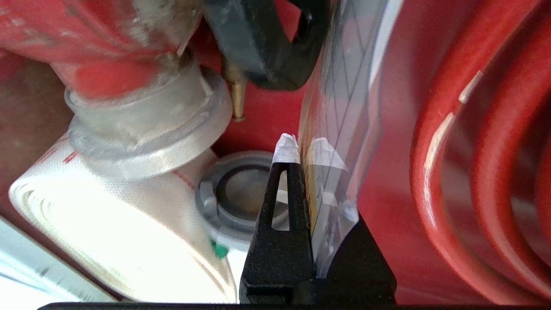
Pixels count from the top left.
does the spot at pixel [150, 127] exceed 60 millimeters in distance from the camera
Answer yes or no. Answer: Yes
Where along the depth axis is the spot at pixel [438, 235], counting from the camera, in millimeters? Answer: The spot at pixel [438, 235] sits about 195 millimeters away.
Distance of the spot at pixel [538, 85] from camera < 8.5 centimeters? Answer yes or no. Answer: No
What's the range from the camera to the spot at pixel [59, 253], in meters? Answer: It's roughly 0.307 meters from the lens.
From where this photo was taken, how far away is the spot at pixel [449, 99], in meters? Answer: 0.139 meters, roughly.
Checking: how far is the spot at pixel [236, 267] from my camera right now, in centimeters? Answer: 28.4 centimeters from the camera.
